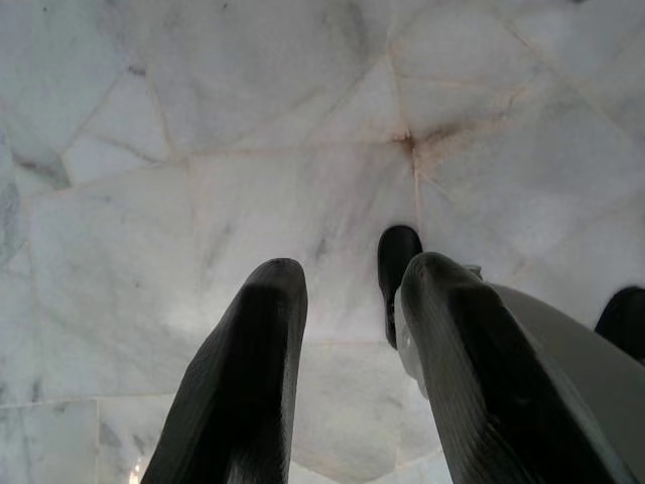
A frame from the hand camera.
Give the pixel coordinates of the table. Not in frame.
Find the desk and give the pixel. Desk not visible.
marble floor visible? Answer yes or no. Yes.
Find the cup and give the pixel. Not in the image.
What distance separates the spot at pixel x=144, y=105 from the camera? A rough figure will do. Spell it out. Sixty-nine centimetres.
